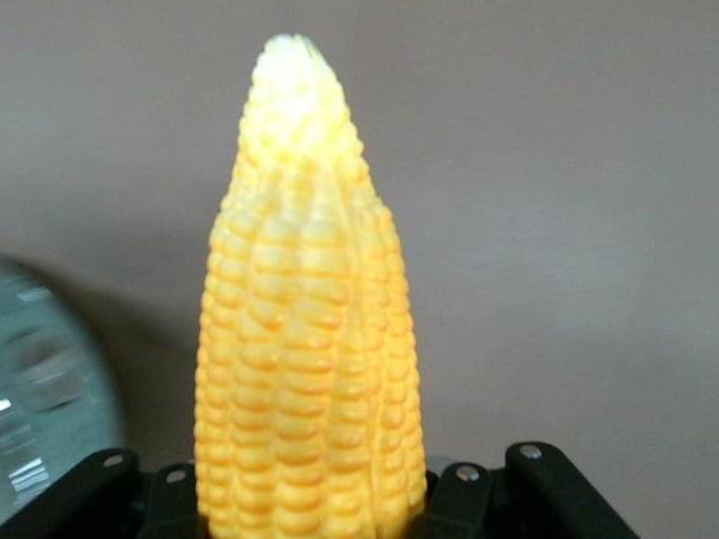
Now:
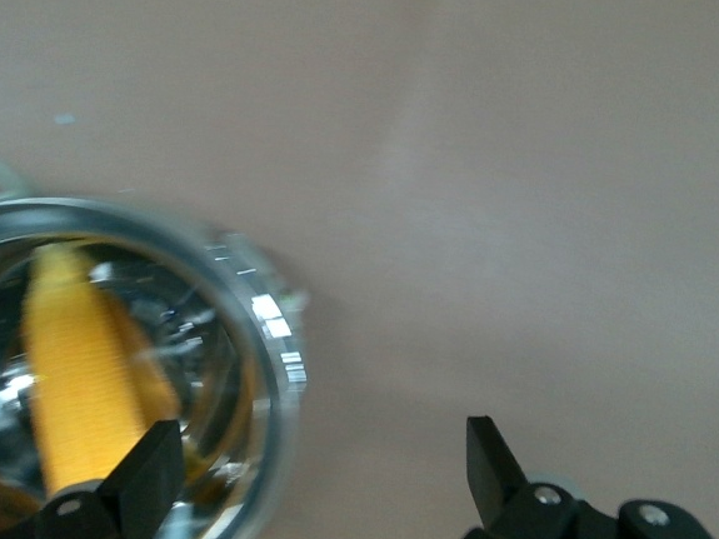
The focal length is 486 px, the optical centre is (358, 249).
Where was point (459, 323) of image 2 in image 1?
hidden
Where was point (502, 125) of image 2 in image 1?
[394, 117]
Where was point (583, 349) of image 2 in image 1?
[533, 404]
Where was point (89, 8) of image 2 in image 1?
out of view
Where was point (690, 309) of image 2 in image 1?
[692, 345]
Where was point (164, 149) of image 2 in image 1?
out of view
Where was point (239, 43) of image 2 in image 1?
[51, 47]
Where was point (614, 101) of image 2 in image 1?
[553, 73]
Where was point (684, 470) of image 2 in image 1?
out of view
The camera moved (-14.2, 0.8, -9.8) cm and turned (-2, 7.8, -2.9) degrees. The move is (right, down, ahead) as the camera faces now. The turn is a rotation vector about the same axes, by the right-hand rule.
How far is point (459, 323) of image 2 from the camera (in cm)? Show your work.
Same point in image 1: hidden, so can't triangulate
Depth by eye ≈ 43.1 cm
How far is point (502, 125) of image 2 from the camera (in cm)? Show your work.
Same point in image 1: (394, 117)
Lens distortion: small
Corrected for the turn = (394, 117) rotated by (2, -7.8, 2.9) degrees = (335, 99)
Shift in x = 335 − 502 = -167 px
Pixels from centre = 335 − 358 = -23 px
Depth = (focal length × move right − pixels from centre × move ahead) / shift = (486 × (-14.2) − (-23) × (-9.8)) / (-167) = (-6901.2 − 225.4) / (-167) = -7126.6 / (-167) = 42.7 cm
